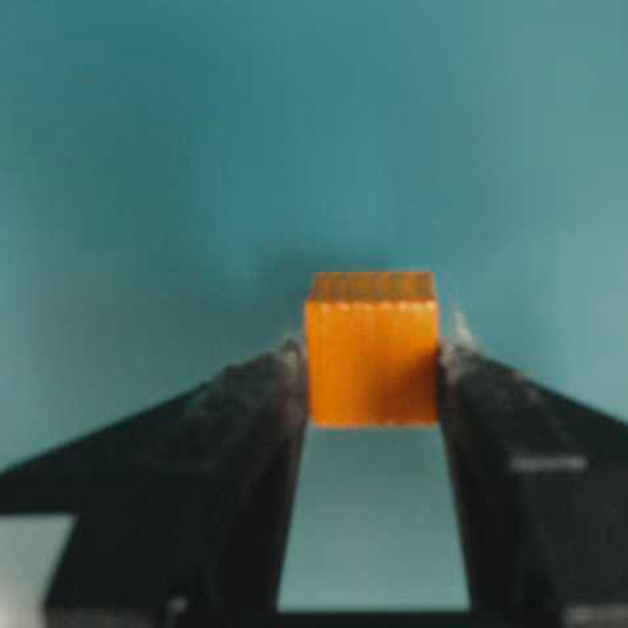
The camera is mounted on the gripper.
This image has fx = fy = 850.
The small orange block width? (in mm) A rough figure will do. 23
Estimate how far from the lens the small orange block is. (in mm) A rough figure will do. 151
